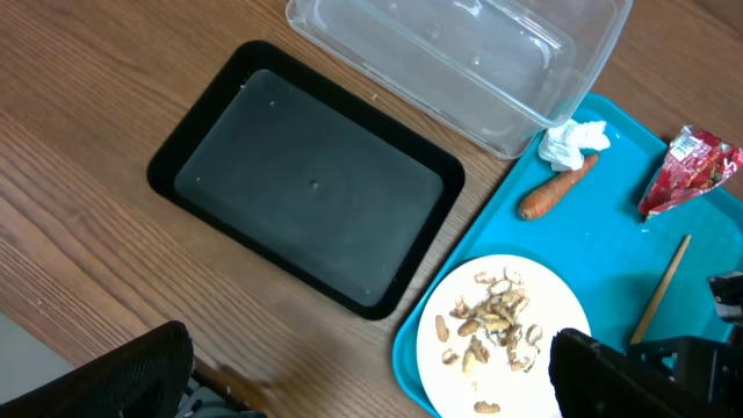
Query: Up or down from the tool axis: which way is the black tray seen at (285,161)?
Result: Down.
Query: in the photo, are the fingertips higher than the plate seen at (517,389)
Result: Yes.
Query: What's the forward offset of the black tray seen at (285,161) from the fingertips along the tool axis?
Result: Approximately 310 millimetres.
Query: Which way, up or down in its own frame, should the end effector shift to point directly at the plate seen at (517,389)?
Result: Down.
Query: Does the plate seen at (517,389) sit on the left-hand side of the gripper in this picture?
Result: No
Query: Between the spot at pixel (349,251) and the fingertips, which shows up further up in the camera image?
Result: The spot at pixel (349,251).
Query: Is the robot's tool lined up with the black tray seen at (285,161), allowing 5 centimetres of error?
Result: No
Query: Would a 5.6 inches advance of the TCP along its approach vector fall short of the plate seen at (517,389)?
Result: Yes
